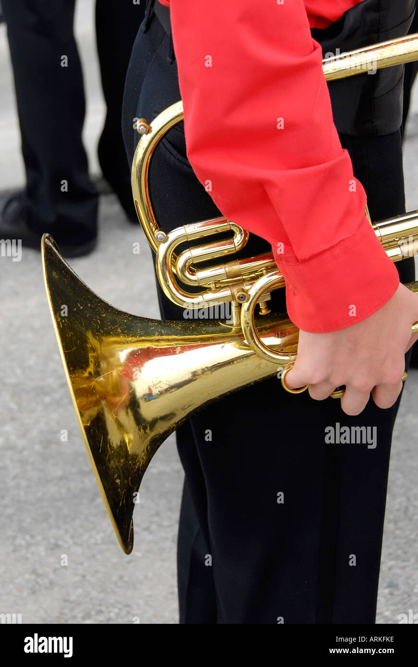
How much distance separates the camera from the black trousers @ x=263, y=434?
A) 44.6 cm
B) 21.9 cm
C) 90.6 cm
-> C)
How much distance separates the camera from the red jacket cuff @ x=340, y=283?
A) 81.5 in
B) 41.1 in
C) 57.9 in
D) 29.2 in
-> D)
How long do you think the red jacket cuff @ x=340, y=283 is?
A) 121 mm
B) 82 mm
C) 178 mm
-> B)
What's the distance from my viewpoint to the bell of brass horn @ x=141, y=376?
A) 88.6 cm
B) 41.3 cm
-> A)
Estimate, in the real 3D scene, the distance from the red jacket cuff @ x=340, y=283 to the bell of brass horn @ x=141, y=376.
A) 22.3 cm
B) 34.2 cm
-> A)
